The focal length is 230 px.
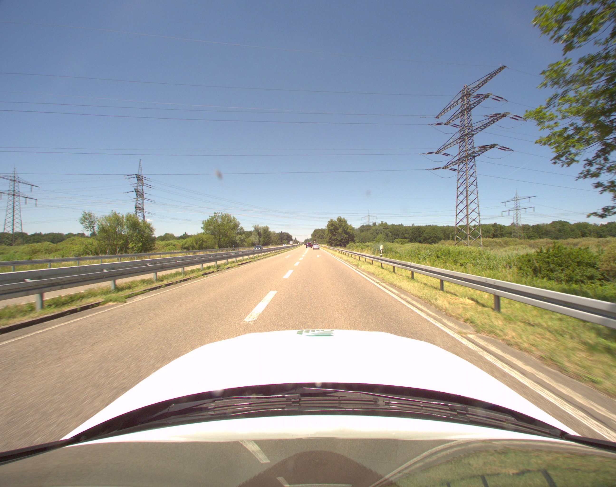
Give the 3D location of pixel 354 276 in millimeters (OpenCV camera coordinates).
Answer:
(1880, 1522, 10302)

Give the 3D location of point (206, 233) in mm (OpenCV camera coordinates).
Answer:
(-32409, -2714, 70873)

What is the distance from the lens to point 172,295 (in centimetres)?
712

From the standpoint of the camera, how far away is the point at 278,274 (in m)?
11.4

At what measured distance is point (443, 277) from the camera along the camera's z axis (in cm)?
640

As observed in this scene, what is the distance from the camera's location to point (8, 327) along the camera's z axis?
14.0 feet

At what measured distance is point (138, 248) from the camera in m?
35.1

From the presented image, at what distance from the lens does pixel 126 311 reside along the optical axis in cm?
547

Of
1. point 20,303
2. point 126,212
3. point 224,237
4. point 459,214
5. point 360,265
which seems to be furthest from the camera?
point 224,237

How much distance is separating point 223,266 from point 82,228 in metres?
34.0

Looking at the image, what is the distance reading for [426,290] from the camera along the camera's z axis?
6706mm

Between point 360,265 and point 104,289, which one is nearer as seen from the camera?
point 104,289

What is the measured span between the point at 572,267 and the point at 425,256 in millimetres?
11100

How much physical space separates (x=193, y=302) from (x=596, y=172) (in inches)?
418

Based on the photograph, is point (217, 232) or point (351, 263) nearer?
point (351, 263)

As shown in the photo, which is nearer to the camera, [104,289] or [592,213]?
[592,213]

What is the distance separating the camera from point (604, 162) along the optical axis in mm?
5417

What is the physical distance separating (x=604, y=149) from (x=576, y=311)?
6.45 metres

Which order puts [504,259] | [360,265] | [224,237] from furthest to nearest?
[224,237], [504,259], [360,265]

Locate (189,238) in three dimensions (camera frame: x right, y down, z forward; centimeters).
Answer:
(-3006, -86, 5658)

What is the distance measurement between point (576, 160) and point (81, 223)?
48482 mm

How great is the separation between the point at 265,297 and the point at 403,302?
12.3ft

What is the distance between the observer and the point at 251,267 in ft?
50.5
